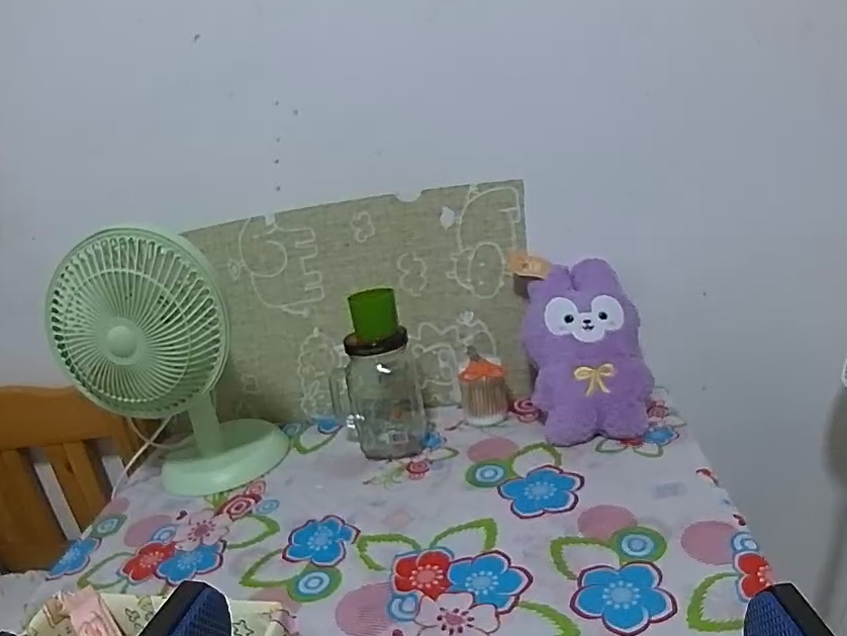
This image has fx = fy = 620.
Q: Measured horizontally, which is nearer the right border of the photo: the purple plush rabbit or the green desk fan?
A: The purple plush rabbit
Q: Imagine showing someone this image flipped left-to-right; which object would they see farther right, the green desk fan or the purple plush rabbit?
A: The green desk fan
